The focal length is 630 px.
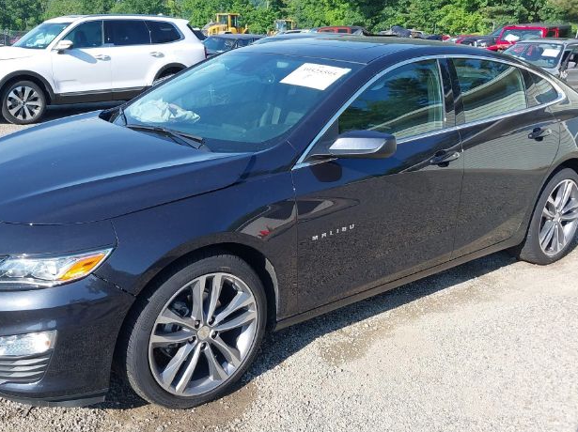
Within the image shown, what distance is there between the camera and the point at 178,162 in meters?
3.04

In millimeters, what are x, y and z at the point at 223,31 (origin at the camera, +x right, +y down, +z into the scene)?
(-5674, -15927, 53707)

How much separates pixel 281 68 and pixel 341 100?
2.02 ft

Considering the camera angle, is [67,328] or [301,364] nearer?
[67,328]

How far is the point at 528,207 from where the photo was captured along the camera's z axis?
4552mm

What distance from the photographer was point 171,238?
2698 millimetres

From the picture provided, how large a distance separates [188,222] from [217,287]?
372mm

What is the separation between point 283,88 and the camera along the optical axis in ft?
12.0

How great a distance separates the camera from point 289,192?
3099 mm

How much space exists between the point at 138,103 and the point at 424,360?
2.46 metres

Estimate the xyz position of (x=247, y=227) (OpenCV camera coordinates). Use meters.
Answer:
(-0.19, 0.05, 2.94)

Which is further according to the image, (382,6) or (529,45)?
(382,6)

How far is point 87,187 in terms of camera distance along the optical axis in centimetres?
279

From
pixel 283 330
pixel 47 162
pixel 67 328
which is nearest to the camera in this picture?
pixel 67 328

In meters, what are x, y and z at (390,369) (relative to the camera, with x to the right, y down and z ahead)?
(0.54, 0.83, 3.45)

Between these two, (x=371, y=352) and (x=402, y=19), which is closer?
(x=371, y=352)

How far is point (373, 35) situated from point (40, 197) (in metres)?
3.08

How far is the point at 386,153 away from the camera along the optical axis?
3.19 m

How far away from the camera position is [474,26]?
161 ft

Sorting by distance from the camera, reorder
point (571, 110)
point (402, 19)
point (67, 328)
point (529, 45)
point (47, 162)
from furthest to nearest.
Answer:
point (402, 19)
point (529, 45)
point (571, 110)
point (47, 162)
point (67, 328)

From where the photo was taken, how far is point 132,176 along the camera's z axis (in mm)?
2891

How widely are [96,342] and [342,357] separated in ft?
4.86

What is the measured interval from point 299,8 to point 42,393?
68900 millimetres
